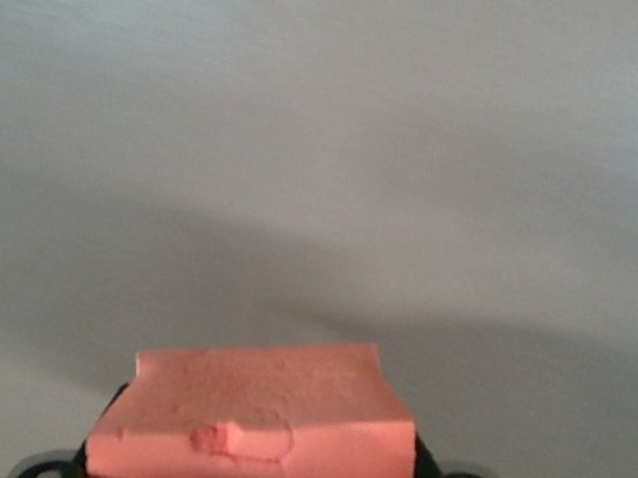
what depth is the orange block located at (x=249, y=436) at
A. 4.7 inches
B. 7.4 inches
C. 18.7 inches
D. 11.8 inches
A
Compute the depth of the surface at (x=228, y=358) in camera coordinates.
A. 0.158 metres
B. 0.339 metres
A
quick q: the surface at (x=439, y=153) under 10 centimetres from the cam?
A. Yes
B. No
B
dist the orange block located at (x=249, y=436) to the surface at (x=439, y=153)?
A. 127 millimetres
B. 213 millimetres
A
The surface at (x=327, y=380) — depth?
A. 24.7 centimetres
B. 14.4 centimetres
B
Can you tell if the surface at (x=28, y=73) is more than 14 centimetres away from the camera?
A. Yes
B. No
A
